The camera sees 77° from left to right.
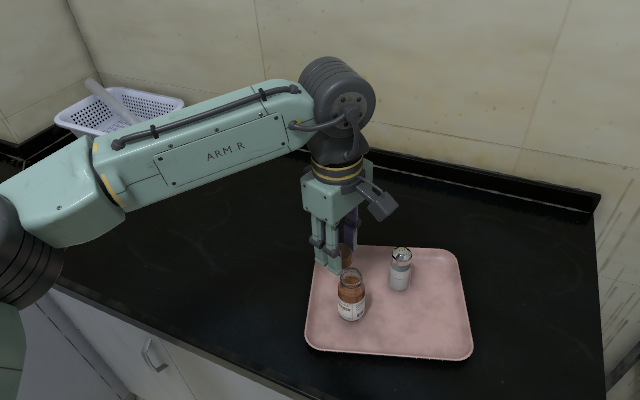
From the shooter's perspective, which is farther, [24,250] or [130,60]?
[130,60]

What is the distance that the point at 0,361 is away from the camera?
0.315 m

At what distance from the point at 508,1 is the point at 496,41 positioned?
0.220 feet

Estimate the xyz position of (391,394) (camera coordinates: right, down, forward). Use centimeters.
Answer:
(10.3, 28.1, 57.7)

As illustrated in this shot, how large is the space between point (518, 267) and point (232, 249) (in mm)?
546

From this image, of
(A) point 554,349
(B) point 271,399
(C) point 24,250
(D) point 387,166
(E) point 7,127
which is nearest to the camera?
(C) point 24,250

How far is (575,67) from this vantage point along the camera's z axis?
27.23 inches

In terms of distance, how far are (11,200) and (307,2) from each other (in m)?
0.667

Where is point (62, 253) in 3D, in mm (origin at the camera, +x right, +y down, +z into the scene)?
(-253, 53, 393)

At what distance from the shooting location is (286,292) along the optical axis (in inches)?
28.34

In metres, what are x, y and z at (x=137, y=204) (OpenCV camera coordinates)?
(-0.179, 0.004, 0.392)

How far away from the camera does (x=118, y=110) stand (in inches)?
44.30

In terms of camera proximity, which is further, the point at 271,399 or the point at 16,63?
the point at 16,63

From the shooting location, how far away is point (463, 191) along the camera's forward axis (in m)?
0.901

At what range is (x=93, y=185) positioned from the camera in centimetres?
35.3

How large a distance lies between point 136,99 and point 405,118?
809 millimetres

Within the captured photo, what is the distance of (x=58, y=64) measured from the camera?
1.124 m

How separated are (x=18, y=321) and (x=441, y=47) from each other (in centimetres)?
75.8

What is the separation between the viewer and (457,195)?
89.2cm

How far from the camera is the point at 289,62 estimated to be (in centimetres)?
92.6

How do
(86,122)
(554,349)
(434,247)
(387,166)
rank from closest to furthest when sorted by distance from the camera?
(554,349) < (434,247) < (387,166) < (86,122)

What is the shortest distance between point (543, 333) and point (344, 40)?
656mm

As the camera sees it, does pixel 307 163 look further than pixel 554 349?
Yes
